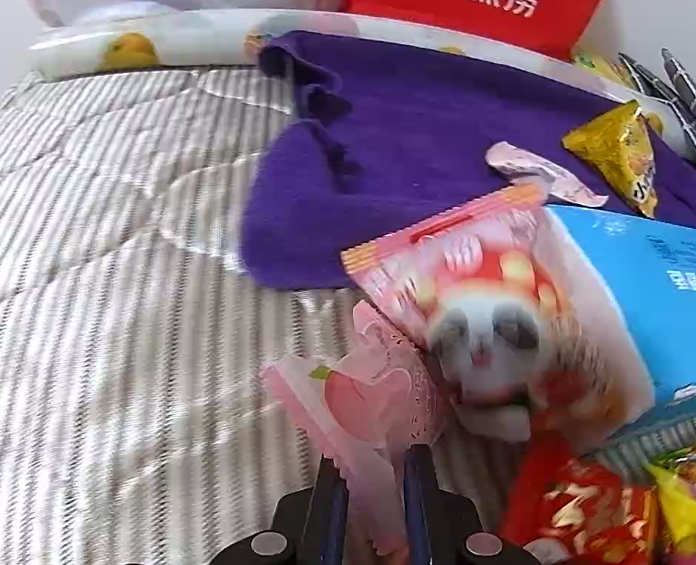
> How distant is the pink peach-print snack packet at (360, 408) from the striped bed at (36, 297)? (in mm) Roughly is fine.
Around 145 mm, point to point.
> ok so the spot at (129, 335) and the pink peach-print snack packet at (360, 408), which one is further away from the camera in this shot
Farther: the spot at (129, 335)
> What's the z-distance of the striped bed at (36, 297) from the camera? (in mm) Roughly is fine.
158 mm.
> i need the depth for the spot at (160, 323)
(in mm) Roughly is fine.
Close to 161 mm.
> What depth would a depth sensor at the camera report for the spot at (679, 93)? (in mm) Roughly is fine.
Approximately 394 mm.
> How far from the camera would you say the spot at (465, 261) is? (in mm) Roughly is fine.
Somewhere near 136 mm.
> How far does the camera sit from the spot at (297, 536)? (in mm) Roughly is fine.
Maybe 77 mm.
